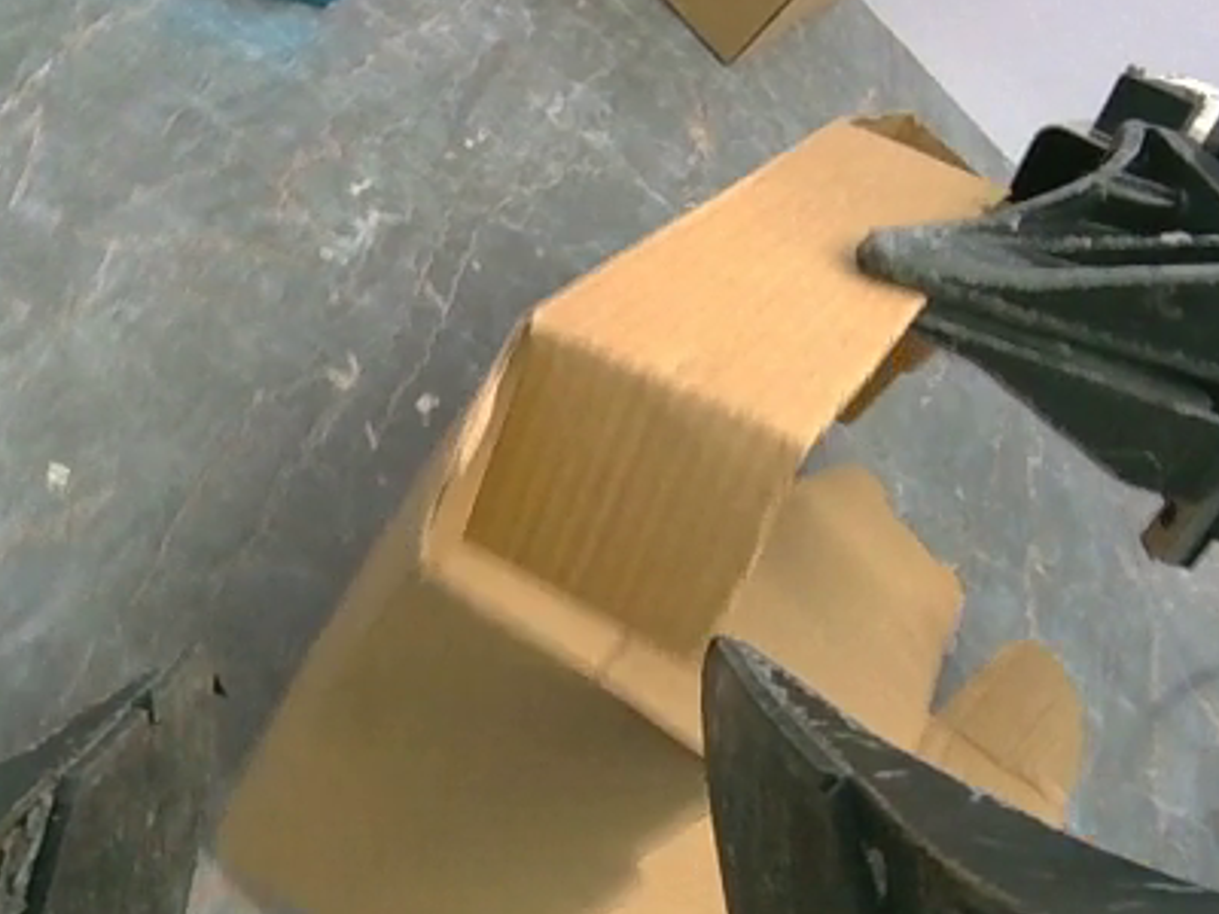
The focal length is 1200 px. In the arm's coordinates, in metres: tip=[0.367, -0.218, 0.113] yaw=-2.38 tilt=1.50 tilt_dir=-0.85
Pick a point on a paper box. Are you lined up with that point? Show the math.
Paper box: at (470, 790)
Spot straight below the gripper: (247, 855)
Offset right in the picture ≈ 0.023 m
Offset up in the picture ≈ 0.003 m
Picture right, in the arm's axes = (cos(yaw), sin(yaw)) = (cos(-2.38), sin(-2.38)) = (-0.724, -0.690)
Picture up, in the arm's axes = (-sin(yaw), cos(yaw)) = (0.690, -0.724)
Move = offset right * picture right + offset up * picture up = 0.023 * (-0.724, -0.690) + 0.003 * (0.690, -0.724) = (-0.015, -0.018) m
Target = tip + move = (0.367, -0.218) + (-0.015, -0.018) = (0.352, -0.236) m
Length of the move = sqrt((-0.015)^2 + (-0.018)^2) = 0.023 m
Lined up (within 0.02 m)? 0.023 >= 0.02, so no
